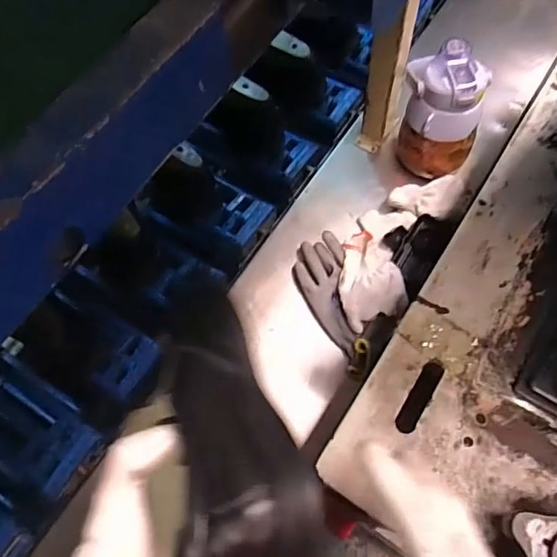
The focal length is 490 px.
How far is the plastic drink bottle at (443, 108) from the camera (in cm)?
71.6
